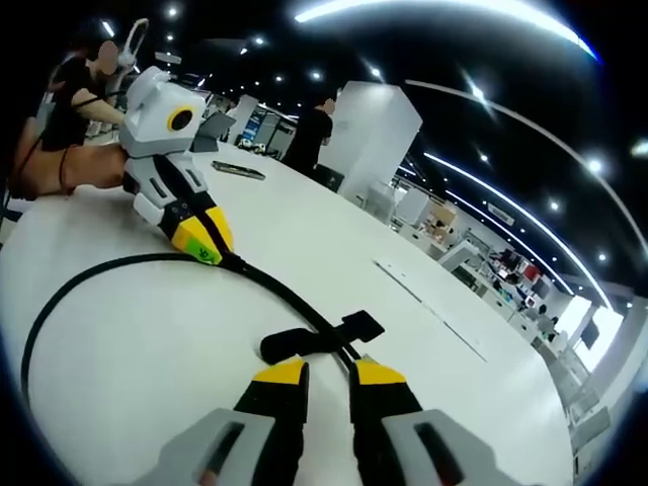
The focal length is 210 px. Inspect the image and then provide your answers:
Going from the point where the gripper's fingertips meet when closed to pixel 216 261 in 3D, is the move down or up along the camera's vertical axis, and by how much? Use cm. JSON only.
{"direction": "up", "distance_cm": 5.2}

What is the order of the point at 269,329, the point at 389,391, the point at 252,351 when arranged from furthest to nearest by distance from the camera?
the point at 269,329
the point at 252,351
the point at 389,391

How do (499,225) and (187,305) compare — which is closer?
(187,305)

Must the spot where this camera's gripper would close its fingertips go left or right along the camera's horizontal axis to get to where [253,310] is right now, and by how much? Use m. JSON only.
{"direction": "left", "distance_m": 0.067}

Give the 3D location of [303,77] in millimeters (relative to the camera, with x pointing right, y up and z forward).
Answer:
(-493, 3831, 3297)

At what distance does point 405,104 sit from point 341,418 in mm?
3511

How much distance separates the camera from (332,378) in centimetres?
13.1

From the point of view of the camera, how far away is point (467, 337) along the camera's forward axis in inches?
11.66

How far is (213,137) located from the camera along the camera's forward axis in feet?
2.38

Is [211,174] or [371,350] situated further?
[211,174]

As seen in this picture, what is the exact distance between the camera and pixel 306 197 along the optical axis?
0.67m

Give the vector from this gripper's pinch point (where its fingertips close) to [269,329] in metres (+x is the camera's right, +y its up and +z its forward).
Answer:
(-0.052, 0.003, 0.018)

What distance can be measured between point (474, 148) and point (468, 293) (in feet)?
12.27

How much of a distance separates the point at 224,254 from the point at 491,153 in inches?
165.50

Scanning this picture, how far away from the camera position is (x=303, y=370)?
9.5 centimetres

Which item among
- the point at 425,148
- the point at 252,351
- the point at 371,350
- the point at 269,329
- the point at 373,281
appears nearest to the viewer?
the point at 252,351

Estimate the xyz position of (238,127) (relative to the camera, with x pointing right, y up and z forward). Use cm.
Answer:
(-247.3, 368.5, 480.4)

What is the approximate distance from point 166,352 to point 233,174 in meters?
0.53

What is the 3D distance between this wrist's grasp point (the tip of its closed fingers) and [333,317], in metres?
0.07

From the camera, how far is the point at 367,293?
0.27 m

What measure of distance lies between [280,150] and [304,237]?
5.90 meters

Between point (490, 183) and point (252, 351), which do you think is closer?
point (252, 351)

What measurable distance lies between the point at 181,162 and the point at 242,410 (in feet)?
0.72

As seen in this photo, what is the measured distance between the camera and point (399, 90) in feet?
7.20

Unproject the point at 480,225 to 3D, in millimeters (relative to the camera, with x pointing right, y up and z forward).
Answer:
(4483, 959, 5001)

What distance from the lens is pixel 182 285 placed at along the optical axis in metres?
0.13

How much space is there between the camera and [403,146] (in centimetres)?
292.3
